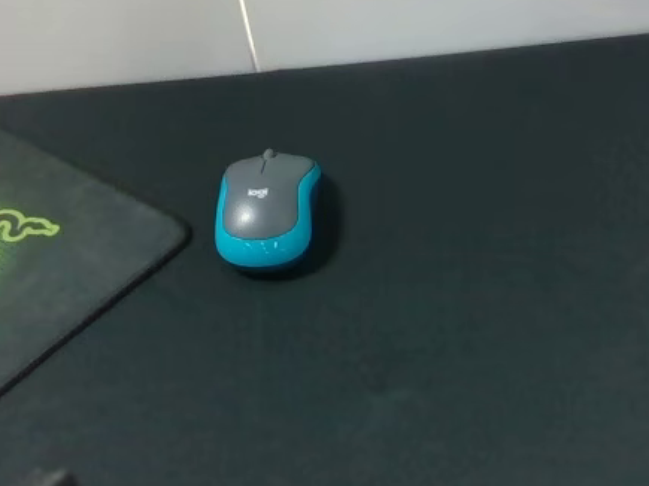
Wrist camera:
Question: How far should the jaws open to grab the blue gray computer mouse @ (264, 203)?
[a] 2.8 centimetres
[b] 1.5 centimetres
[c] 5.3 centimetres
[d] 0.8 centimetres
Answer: [c]

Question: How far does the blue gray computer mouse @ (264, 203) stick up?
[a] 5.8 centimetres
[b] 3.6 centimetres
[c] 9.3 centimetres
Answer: [b]

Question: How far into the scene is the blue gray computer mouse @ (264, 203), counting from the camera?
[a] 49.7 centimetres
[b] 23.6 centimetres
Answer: [a]

